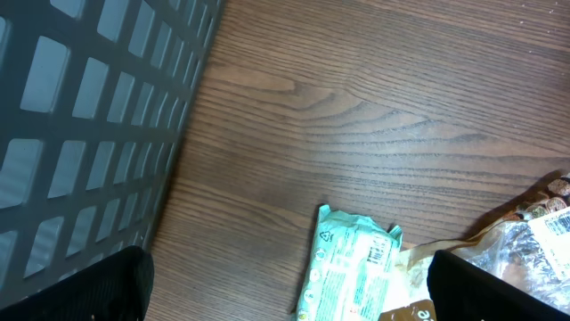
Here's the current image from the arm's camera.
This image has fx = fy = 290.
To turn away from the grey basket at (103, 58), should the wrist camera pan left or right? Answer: right
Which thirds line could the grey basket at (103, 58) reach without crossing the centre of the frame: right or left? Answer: left
